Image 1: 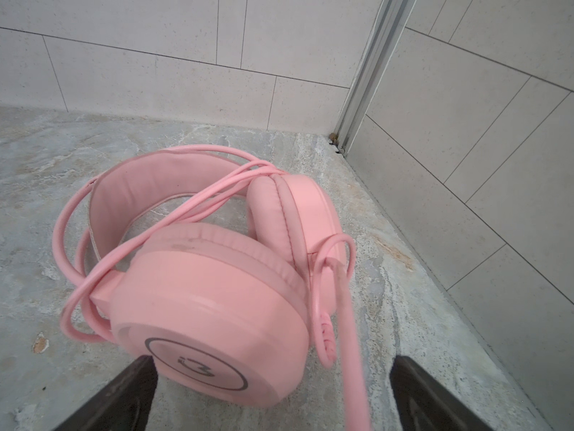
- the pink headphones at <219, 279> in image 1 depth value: 0.091 metres
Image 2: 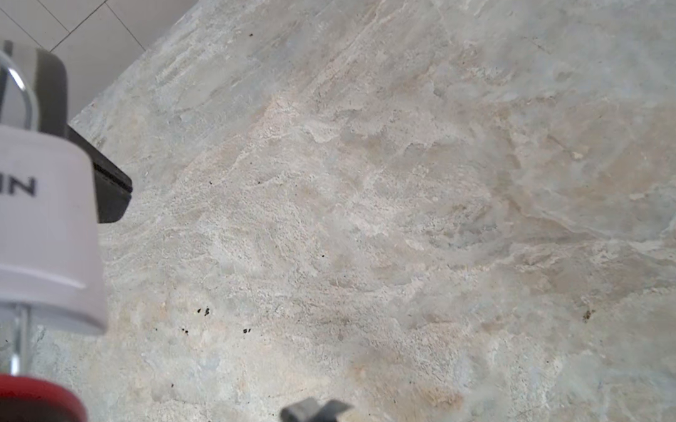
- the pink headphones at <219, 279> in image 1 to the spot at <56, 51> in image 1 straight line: 0.413 metres
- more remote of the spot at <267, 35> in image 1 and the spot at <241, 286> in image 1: the spot at <267, 35> in image 1
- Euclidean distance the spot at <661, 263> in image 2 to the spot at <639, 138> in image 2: 0.104 metres
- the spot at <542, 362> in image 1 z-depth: 0.246 metres
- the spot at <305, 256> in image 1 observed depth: 0.120 metres
